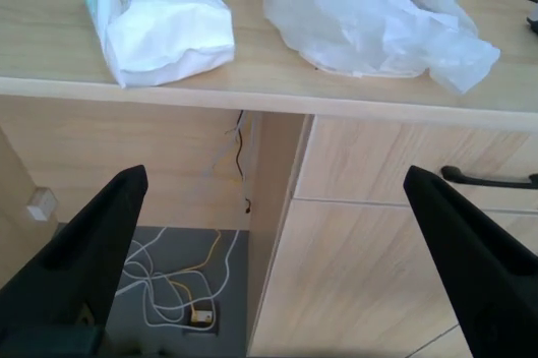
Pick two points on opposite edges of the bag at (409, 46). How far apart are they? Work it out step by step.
True span ≈ 18.5 cm
Edge pixels: (290, 46), (493, 46)
Span in the image = 493 - 290 = 203 px
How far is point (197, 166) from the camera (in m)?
1.069
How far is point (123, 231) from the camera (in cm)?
10.8
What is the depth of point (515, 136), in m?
0.357
